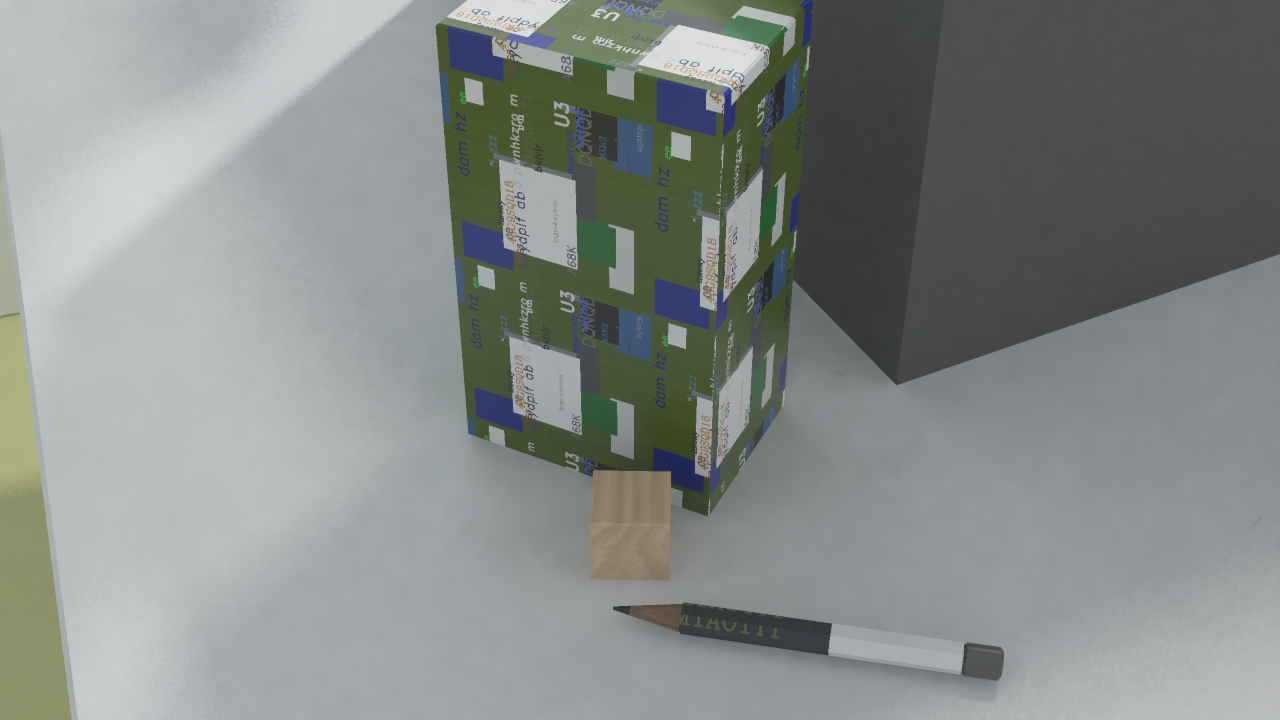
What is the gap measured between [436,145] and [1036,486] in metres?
0.311

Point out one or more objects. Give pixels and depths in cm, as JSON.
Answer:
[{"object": "cube", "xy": [630, 525], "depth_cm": 52.5}, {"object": "box", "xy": [626, 226], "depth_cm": 50.6}]

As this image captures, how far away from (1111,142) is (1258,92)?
0.066 meters

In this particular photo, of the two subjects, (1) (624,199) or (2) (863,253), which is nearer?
(1) (624,199)

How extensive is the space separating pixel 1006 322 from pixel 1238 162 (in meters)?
0.107

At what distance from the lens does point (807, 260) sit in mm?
652

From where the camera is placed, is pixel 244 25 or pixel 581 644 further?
pixel 244 25

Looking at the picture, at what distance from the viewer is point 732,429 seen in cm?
55.9

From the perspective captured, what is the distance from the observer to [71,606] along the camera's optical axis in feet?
1.743

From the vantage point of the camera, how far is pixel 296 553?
0.550 m

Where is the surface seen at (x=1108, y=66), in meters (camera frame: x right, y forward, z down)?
(0.157, 0.572, -0.098)

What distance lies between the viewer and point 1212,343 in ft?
2.087

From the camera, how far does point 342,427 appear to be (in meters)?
0.598

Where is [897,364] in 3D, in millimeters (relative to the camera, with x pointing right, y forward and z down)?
(92, 612, 2)

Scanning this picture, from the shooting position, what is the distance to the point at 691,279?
19.93 inches

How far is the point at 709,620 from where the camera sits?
1.691 ft

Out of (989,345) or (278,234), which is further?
(278,234)

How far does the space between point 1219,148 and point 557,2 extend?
26.7 cm
